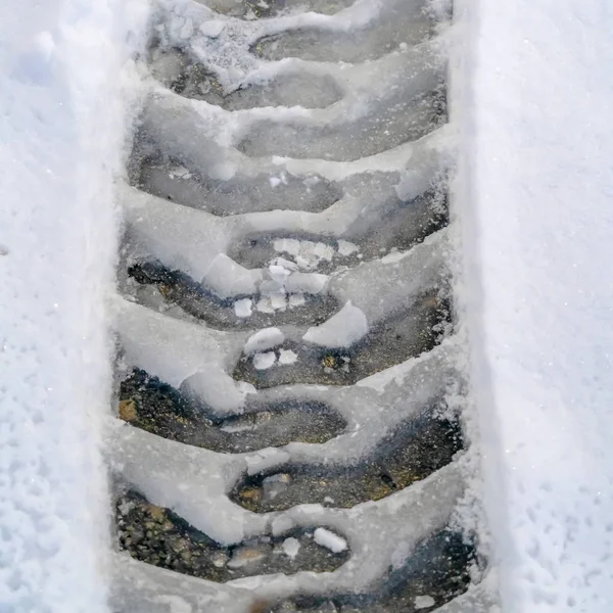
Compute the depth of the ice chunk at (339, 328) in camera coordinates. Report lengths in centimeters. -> around 152.7 cm
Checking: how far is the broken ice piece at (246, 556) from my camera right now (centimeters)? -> around 141.1 cm
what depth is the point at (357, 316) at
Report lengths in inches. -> around 60.2 in
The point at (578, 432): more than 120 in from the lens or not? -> no
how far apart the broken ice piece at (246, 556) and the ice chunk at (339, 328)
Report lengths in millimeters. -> around 312 mm
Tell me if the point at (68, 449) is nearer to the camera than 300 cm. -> yes
